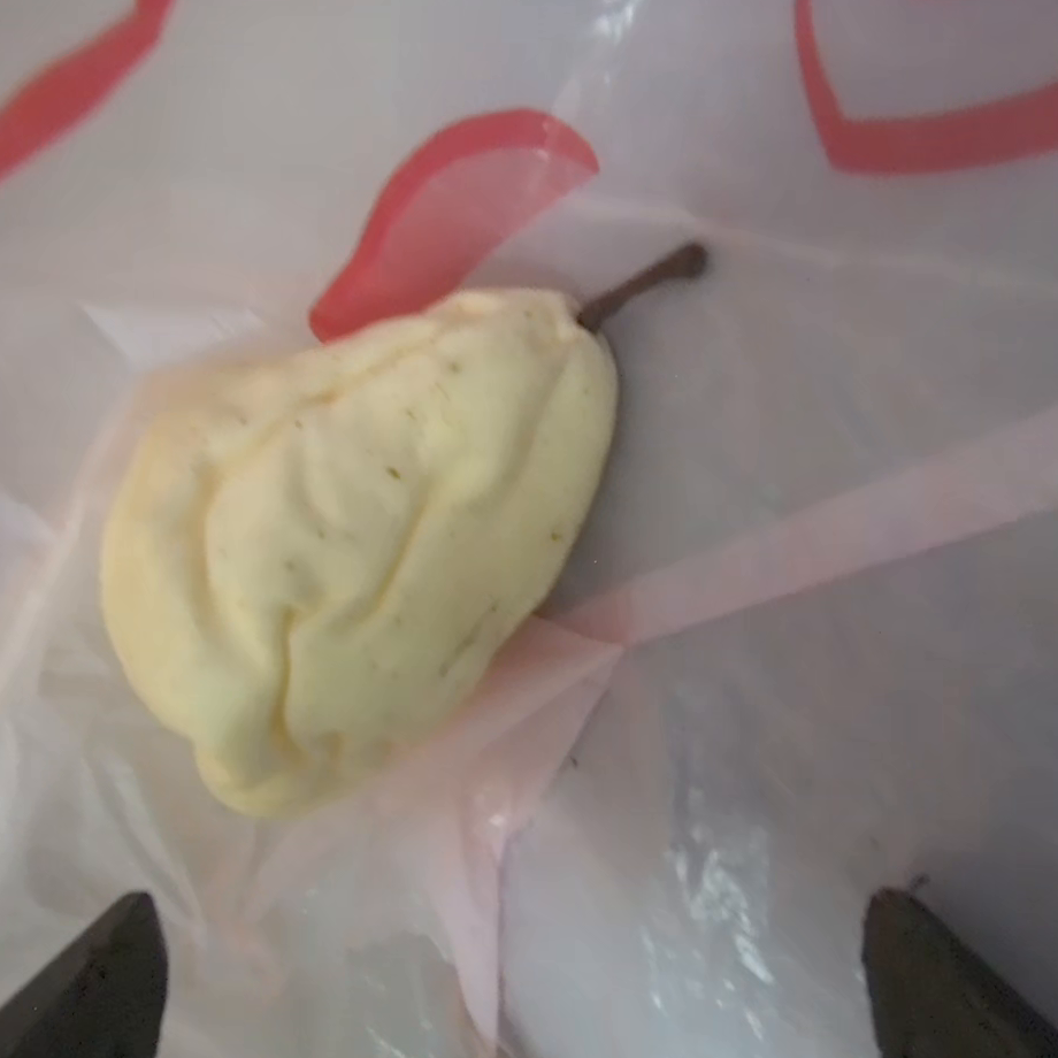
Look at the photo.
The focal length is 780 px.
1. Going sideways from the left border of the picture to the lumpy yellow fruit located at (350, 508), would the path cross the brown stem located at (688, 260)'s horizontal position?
No.
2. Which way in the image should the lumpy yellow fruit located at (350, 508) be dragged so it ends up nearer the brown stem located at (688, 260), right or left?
Right.
